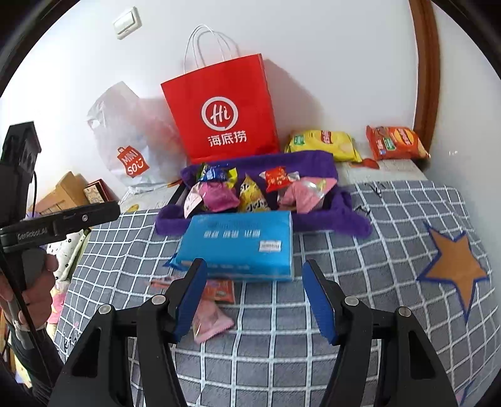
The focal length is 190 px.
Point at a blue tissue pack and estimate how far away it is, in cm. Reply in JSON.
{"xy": [239, 246], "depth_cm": 23.6}
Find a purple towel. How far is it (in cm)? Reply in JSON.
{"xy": [338, 218], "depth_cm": 26.8}
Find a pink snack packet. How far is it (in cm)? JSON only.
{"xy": [209, 320], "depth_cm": 20.9}
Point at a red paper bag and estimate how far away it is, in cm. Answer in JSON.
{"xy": [219, 105], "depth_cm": 36.9}
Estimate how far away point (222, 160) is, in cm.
46.3
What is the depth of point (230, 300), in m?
0.236
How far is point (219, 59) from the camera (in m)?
0.361
